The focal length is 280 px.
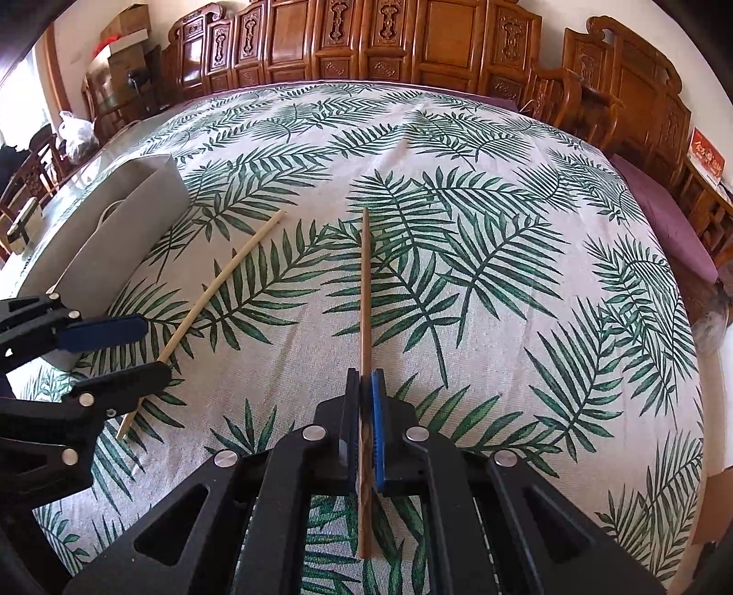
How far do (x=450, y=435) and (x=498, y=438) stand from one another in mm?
25

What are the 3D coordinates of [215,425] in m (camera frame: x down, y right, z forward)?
(0.058, -0.074, 0.117)

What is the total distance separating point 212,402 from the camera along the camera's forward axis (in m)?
0.124

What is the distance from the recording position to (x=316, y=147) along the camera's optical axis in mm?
263

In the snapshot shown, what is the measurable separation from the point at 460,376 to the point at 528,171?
255mm

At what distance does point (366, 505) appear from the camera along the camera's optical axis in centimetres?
9.7

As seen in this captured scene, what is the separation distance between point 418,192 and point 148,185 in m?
0.222

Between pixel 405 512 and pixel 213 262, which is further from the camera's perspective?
pixel 213 262

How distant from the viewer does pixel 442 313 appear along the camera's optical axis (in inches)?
5.93

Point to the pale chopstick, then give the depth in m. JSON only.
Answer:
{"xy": [215, 284], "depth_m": 0.161}

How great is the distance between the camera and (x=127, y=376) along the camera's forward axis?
0.090 meters

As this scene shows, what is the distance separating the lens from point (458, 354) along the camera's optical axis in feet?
0.452

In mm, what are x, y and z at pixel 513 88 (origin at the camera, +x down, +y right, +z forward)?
(-840, 564, 713)

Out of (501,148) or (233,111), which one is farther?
(233,111)

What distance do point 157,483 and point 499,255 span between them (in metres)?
0.251

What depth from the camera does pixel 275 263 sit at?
172 mm

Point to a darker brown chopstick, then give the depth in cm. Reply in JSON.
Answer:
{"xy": [365, 293], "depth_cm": 15.5}

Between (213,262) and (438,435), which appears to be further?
(213,262)

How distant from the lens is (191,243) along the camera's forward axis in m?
0.188
